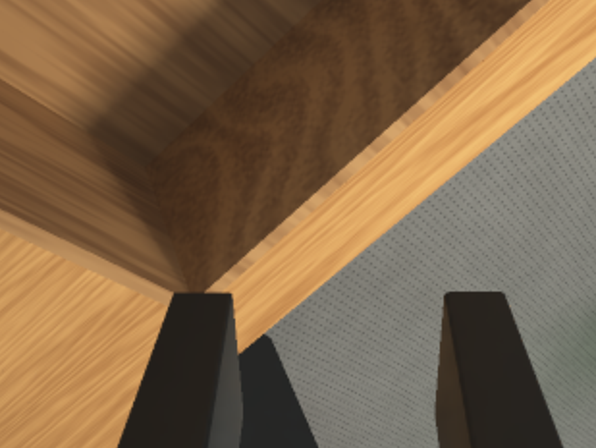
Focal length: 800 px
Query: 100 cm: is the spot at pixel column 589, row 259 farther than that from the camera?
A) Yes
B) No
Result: A
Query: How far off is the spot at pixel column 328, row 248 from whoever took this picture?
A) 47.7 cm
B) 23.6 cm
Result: A
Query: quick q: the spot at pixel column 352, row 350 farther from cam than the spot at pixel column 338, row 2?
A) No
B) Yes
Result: B
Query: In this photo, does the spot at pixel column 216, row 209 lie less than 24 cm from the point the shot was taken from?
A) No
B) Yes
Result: A
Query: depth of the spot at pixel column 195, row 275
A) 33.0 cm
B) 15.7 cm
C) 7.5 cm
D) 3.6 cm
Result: A
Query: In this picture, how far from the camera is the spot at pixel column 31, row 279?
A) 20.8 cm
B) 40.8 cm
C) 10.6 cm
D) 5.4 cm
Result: B
